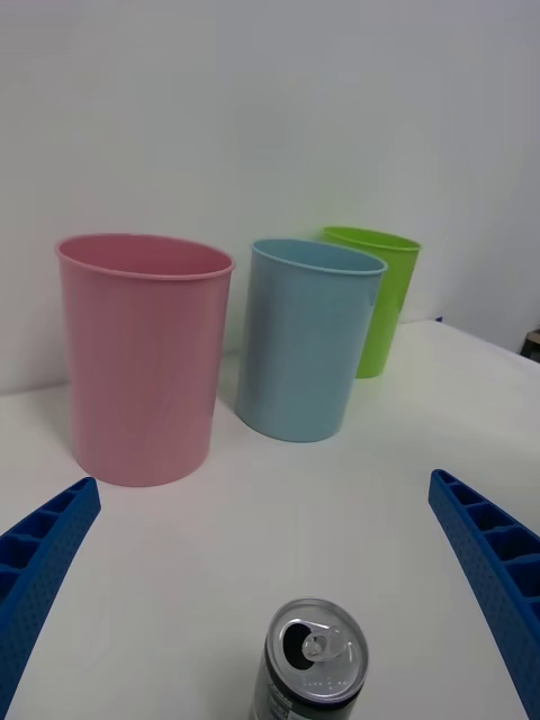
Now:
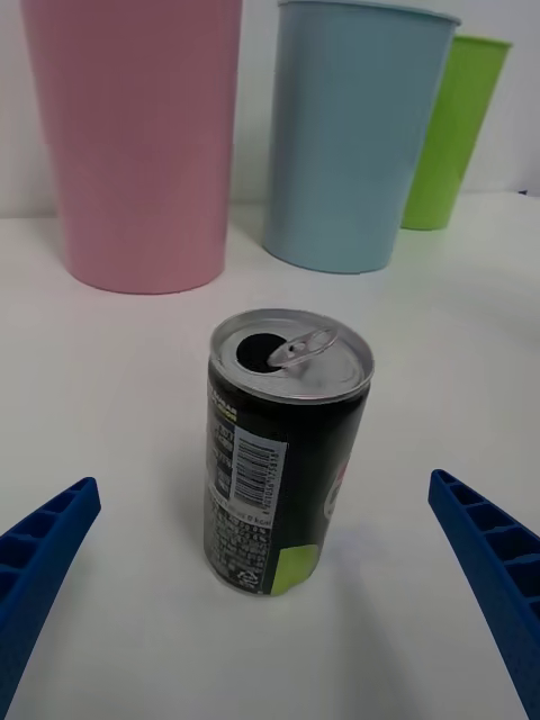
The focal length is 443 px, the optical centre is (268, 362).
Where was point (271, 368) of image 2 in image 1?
[307, 660]
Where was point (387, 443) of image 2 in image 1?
hidden
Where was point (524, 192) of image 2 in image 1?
[440, 319]
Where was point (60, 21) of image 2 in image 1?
[100, 312]
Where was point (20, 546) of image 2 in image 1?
on the gripper
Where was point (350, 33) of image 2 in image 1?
[309, 283]
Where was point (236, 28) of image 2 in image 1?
[227, 293]
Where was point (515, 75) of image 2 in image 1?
[425, 241]
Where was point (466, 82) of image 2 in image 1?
[391, 275]
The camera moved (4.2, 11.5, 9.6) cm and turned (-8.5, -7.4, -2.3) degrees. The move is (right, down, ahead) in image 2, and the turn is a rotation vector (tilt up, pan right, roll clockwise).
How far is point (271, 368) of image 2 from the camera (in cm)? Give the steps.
Match in image 1: (307, 660)
Lens distortion: small
Corrected for the turn = (307, 660) rotated by (8.5, 7.4, 2.3) degrees = (350, 579)
Shift in y = 579 − 368 = 211 px
Pixels from centre = 579 − 362 = 217 px
Depth = (focal length × move down − pixels from centre × move ahead) ÷ shift = (443 × 11.5 − 217 × 9.6) ÷ 211 = (5094.5 − 2083.2) ÷ 211 = 3011.3 ÷ 211 = 14.3 cm
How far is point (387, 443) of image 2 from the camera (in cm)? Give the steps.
Match in image 1: hidden, so can't triangulate
Estimated depth ≈ 25.5 cm
